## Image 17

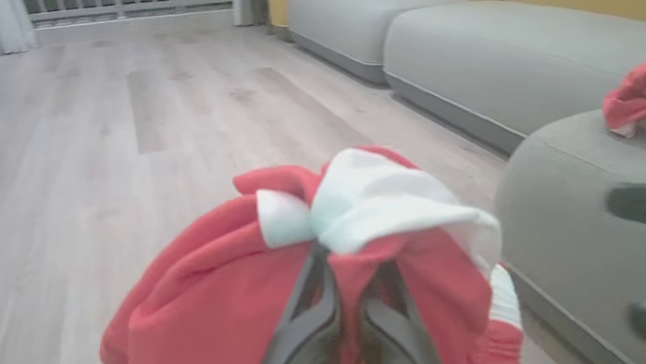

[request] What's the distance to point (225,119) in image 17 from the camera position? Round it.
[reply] 1.9 meters
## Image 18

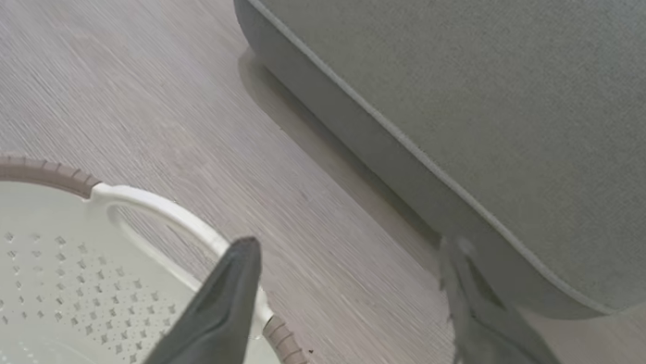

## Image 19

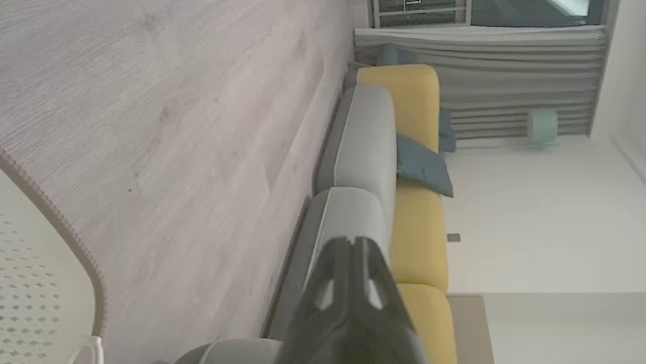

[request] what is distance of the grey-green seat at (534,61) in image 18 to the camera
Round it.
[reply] 0.4 meters
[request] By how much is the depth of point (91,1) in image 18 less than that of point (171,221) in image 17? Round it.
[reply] 0.6 meters
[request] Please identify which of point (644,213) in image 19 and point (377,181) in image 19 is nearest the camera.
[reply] point (377,181) in image 19
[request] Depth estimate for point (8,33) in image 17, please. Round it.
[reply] 3.4 meters
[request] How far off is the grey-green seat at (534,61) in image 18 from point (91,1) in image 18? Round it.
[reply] 0.5 meters
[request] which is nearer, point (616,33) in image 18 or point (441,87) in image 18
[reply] point (616,33) in image 18
